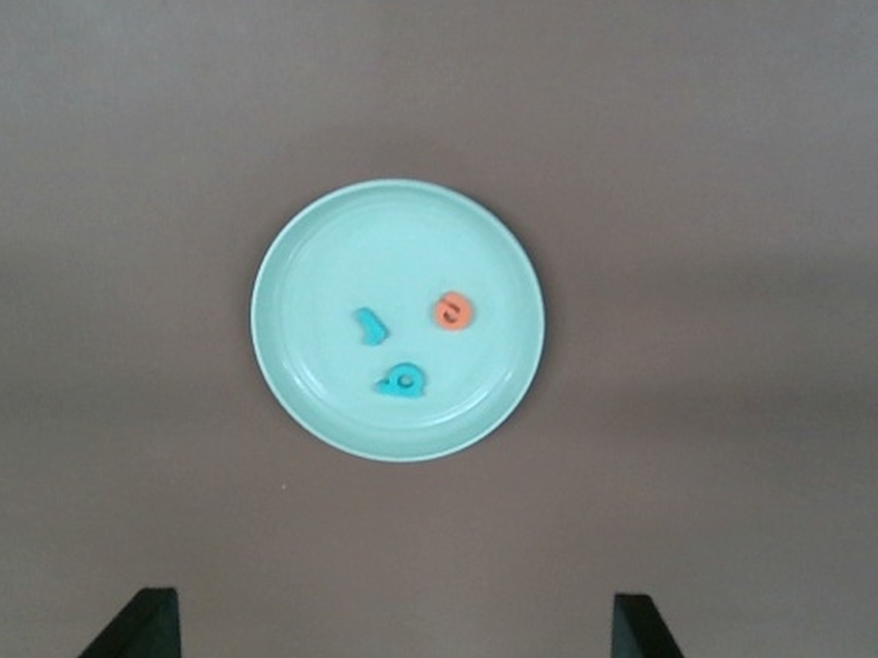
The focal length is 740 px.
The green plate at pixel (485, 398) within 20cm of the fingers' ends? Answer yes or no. No.
